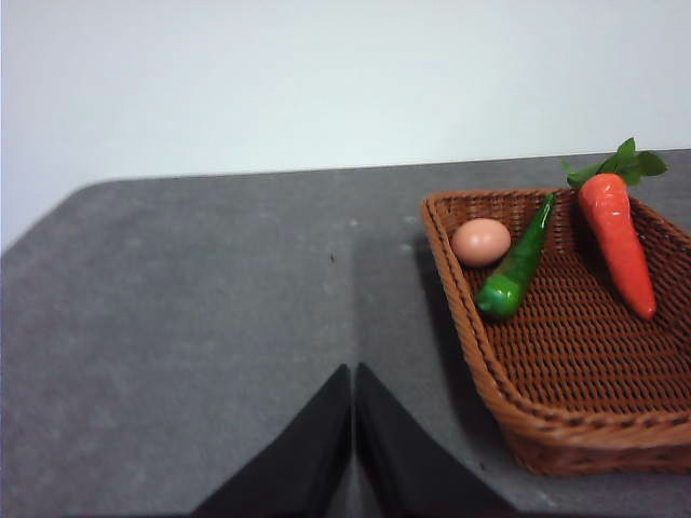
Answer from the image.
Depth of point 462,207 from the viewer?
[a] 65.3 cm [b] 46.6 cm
b
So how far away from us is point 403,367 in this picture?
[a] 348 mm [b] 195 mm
a
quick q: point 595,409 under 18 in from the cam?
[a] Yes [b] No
a
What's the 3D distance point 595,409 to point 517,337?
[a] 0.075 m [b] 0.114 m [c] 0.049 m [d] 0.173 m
a
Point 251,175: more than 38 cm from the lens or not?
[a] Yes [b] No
a
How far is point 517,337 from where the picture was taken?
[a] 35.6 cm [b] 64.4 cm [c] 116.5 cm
a
